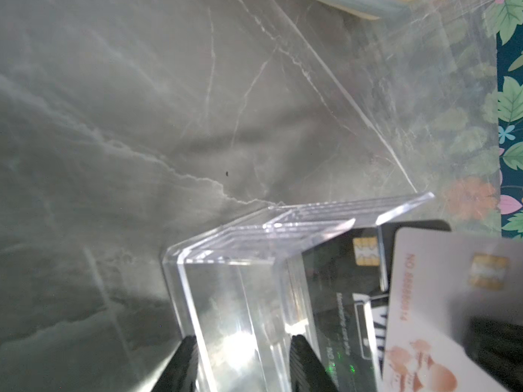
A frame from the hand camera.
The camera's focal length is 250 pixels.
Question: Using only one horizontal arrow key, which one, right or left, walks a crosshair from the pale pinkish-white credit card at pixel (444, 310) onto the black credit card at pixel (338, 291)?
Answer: Left.

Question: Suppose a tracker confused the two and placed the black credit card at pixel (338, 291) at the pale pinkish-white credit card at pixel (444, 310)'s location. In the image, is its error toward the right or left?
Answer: Right.

